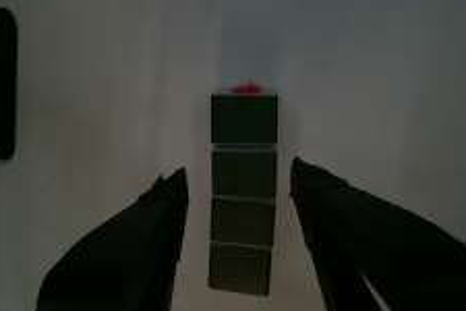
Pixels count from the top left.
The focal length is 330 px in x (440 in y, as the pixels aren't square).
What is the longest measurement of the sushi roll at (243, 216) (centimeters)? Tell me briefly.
Approximately 3.4 centimetres.
